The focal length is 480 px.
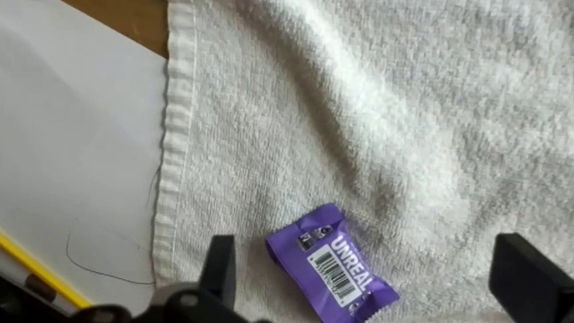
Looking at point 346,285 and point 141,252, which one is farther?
point 141,252

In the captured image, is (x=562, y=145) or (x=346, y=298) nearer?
(x=562, y=145)

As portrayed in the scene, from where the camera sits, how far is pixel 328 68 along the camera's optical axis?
0.238 metres

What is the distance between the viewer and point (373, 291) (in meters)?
0.262

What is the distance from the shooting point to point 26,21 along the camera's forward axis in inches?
11.18

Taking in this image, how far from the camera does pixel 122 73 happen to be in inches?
10.90

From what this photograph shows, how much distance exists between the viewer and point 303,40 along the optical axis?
23.8 centimetres

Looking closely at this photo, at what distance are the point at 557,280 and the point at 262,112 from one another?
17.0 cm

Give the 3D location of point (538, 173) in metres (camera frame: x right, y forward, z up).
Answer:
(0.122, 0.235, -0.006)

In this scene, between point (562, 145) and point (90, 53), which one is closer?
point (562, 145)

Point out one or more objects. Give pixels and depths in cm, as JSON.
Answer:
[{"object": "wrinkled white towel", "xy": [411, 116], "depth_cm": 24.2}, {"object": "yellow pencil", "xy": [18, 253], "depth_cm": 32.2}, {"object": "small purple wrapped packet", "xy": [333, 273], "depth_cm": 25.8}]

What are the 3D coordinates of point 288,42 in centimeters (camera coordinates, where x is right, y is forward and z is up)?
(0.1, 24.3, 5.9)

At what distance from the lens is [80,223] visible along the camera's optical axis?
0.309 metres

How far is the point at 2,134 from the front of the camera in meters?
0.307

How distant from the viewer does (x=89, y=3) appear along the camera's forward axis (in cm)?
27.3

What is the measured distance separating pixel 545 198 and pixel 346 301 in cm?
11.3

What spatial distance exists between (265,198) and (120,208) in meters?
0.097

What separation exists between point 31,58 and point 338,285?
0.736 ft
